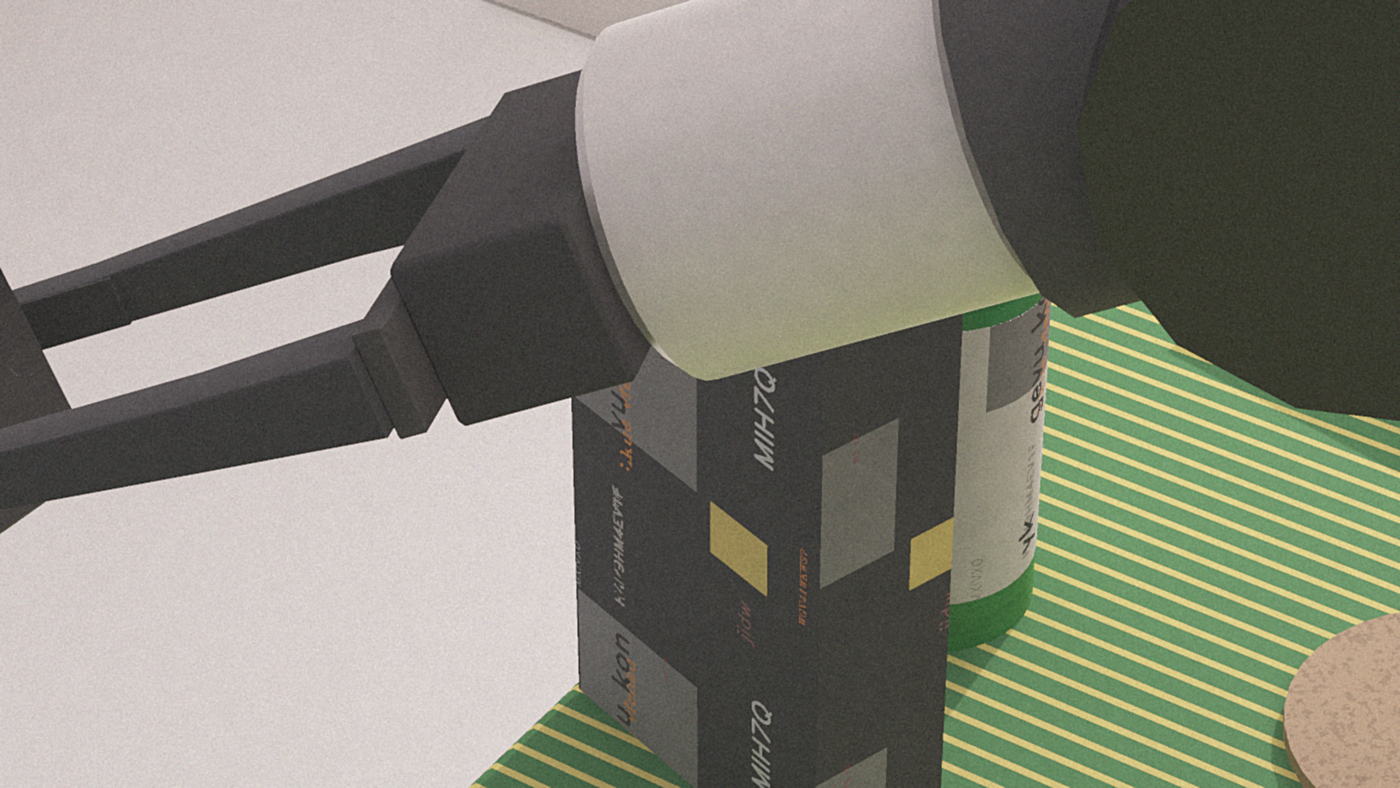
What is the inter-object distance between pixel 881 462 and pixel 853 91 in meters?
0.186

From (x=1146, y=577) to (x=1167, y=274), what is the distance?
13.96 inches

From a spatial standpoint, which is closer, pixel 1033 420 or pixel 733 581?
pixel 733 581

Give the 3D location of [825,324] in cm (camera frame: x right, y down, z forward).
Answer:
(2.1, -1.2, 68.4)

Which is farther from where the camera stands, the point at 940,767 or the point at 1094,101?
the point at 940,767

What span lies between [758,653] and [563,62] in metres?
1.552

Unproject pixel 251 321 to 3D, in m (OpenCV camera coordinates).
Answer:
(-0.245, -0.040, 2.195)

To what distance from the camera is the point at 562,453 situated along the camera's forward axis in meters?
2.101

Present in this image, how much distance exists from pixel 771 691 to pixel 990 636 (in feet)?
0.338

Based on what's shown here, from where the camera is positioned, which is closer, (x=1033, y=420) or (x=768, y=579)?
(x=768, y=579)

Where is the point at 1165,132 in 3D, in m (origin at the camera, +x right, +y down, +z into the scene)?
(0.072, -0.040, 0.622)

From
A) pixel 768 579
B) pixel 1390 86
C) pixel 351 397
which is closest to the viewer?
pixel 1390 86

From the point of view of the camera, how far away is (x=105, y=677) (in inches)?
77.18

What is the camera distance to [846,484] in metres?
0.832

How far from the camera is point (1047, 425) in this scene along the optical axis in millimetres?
1033

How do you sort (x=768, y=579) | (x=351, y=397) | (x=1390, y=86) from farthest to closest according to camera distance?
(x=768, y=579) → (x=351, y=397) → (x=1390, y=86)

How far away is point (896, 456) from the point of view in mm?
838

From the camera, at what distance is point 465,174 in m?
0.712

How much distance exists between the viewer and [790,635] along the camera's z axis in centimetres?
86.1

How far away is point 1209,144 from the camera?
24.47 inches

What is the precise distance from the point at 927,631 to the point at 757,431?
0.069 m

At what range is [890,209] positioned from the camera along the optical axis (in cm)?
66.3

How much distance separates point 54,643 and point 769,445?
119.6 centimetres
